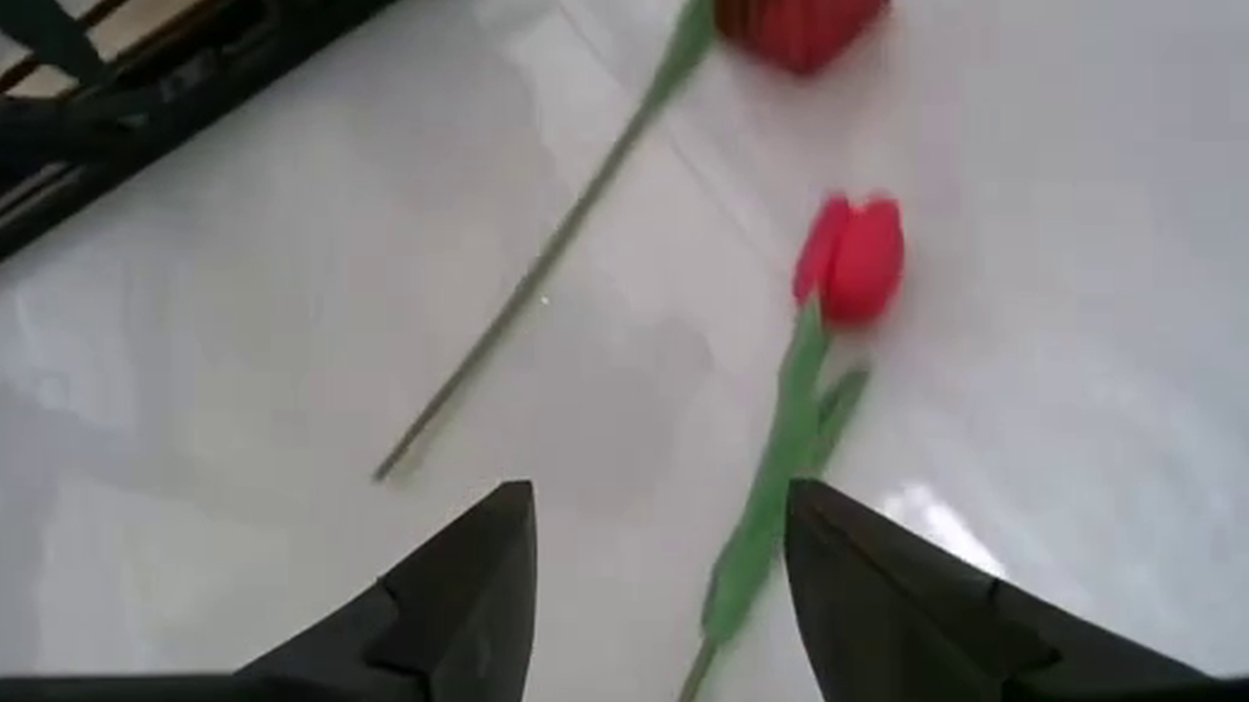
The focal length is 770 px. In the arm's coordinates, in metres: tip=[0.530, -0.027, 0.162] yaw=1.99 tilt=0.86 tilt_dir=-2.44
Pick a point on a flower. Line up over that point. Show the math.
Flower: at (852, 252)
Going straight down, the gripper lands at: (777, 650)
Error right in the picture ≈ 0.039 m
Error up in the picture ≈ 0.115 m
Picture right, in the arm's axes = (cos(yaw), sin(yaw)) = (cos(1.99), sin(1.99)) = (-0.407, 0.913)
Picture up, in the arm's axes = (-sin(yaw), cos(yaw)) = (-0.913, -0.407)
Move = error right · picture right + error up · picture up = 0.039 · (-0.407, 0.913) + 0.115 · (-0.913, -0.407) = (-0.121, -0.011) m
Target = tip + move = (0.530, -0.027) + (-0.121, -0.011) = (0.409, -0.038) m
Length of the move = √((-0.121)² + (-0.011)²) = 0.121 m
Already lined up (within 0.02 m)? 0.121 ≥ 0.02, so no
